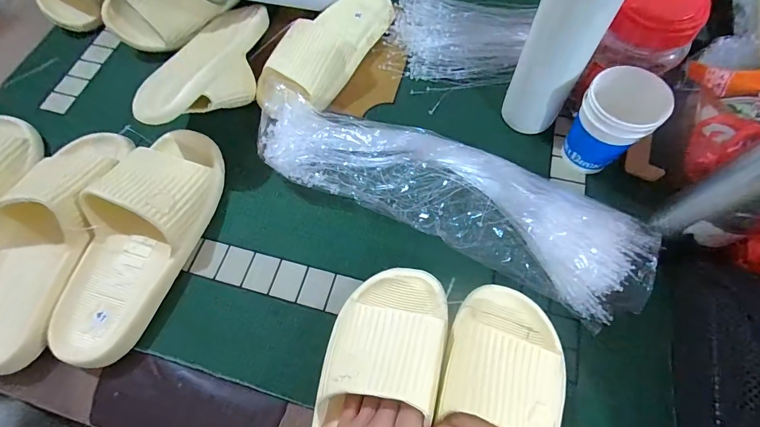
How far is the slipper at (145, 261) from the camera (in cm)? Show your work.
Opposite edges: (191, 130), (56, 358)
True span across the view ≈ 27.3 cm
Apparent span = sqrt((191 - 56)^2 + (358 - 130)^2) = 265 px
Focal length ≈ 370 px
Depth = focal length * true span / apparent span = 370 * 27.3 / 265 = 38.1 cm
